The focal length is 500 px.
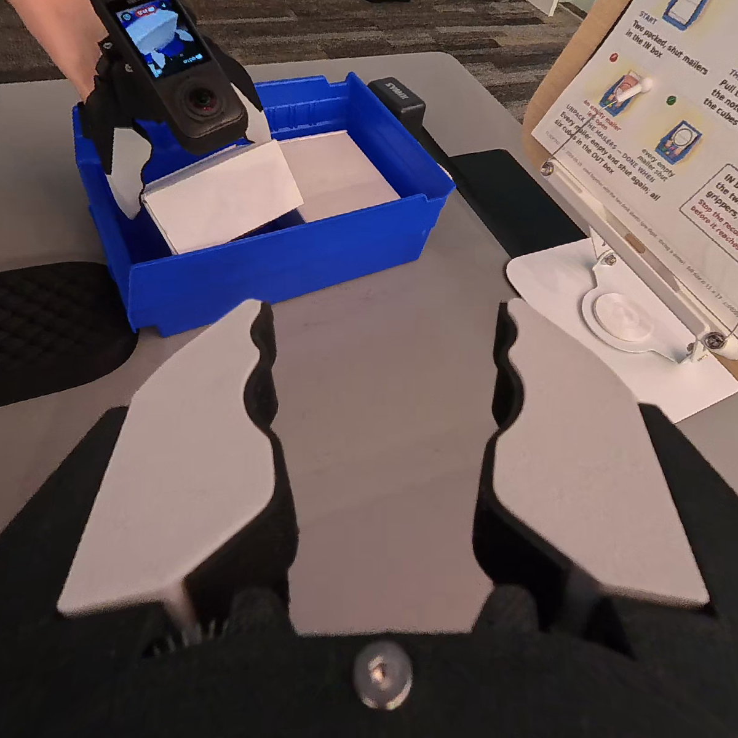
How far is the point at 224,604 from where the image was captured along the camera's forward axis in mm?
72

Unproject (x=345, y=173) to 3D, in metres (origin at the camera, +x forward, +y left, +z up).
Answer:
(0.499, 0.022, 0.206)

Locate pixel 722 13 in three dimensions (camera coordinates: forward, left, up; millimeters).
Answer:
(302, -238, 240)

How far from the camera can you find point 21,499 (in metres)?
0.358

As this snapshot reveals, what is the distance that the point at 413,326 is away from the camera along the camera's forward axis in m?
0.475

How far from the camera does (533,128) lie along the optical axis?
16.84 inches

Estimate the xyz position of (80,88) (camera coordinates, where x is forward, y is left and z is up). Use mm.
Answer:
(339, 199, 198)

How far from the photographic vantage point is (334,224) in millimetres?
402

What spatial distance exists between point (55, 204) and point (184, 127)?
309 mm

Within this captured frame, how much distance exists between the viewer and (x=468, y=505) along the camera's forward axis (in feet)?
1.275

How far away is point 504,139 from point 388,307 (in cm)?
36.9

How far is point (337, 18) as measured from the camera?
2.438m

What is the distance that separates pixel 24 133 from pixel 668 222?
0.662 metres

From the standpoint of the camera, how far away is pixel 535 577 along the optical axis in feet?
0.229

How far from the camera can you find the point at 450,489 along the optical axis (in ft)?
1.292
